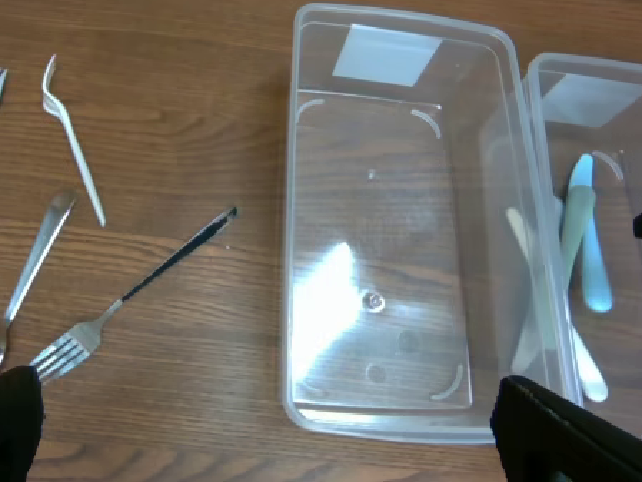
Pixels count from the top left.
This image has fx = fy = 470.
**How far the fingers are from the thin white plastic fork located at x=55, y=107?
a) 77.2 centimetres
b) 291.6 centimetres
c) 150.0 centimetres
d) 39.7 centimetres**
d) 39.7 centimetres

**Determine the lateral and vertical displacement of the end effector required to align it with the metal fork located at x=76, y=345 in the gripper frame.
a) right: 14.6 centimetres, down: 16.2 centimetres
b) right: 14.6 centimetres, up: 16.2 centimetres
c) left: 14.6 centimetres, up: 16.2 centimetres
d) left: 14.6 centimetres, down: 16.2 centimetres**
d) left: 14.6 centimetres, down: 16.2 centimetres

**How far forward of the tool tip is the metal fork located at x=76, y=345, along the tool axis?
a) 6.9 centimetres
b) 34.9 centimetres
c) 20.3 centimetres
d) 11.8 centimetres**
c) 20.3 centimetres

